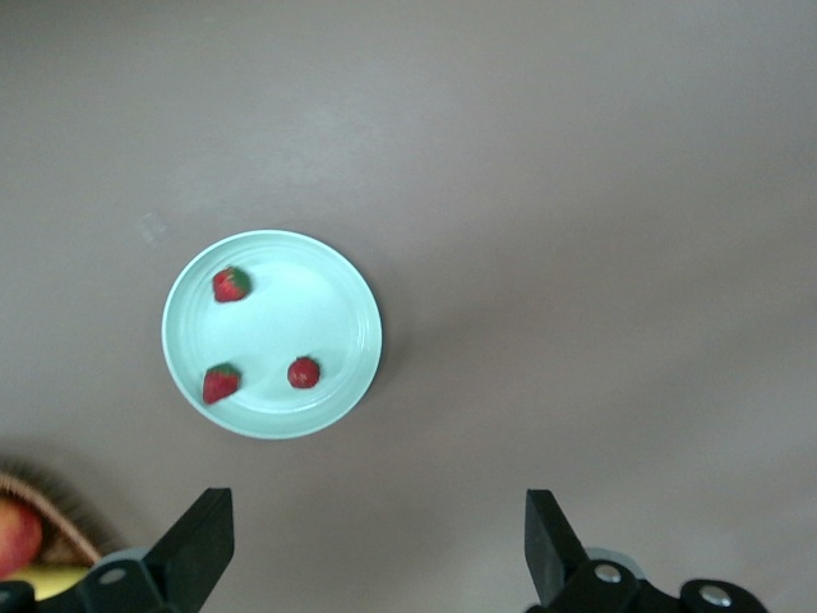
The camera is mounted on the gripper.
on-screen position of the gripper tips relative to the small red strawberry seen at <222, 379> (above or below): below
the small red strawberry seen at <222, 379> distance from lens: 460mm
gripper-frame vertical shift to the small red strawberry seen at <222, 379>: down by 27mm
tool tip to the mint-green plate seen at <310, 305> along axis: 315mm
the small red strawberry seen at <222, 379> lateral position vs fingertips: left by 167mm
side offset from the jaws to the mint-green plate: left by 88mm
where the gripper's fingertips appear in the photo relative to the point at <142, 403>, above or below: below
